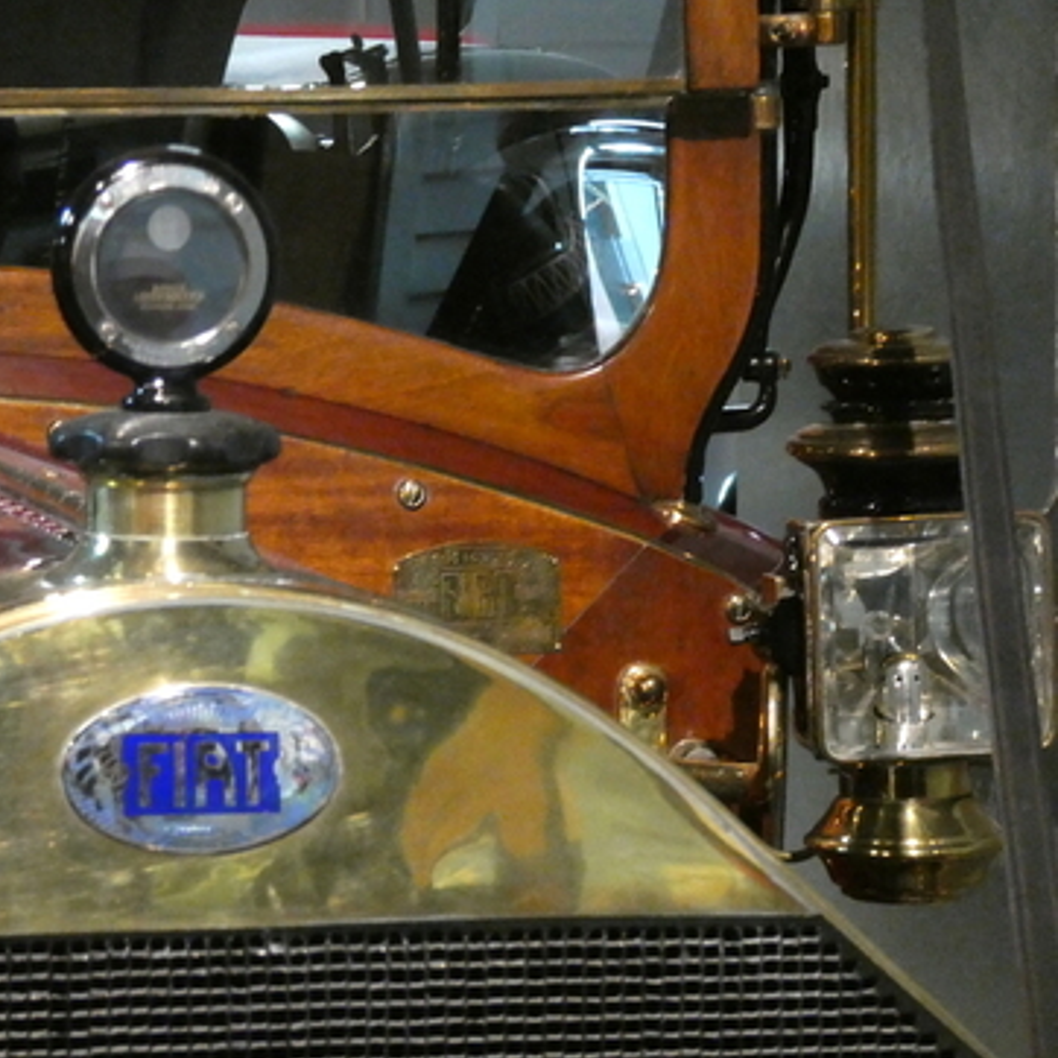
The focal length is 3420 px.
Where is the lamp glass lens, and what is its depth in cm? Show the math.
Position in the image: (910, 638)
Edge pixels: (869, 761), (945, 518)
Size in pixels = sqrt((945 - 869)^2 + (761 - 518)^2) = 255 px
Real size ≈ 12.9 cm
Depth = focal length * real size / size in pixels = 3420 * 12.9 / 255 = 173.0 cm
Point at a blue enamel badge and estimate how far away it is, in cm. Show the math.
Position in the image: (200, 770)
Edge pixels: (65, 775), (337, 764)
Size in pixels = sqrt((337 - 65)^2 + (775 - 764)^2) = 272 px
Real size ≈ 10.2 cm
Depth = focal length * real size / size in pixels = 3420 * 10.2 / 272 = 128.2 cm
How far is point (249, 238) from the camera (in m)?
1.31
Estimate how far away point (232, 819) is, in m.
1.28
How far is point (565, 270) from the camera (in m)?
1.93
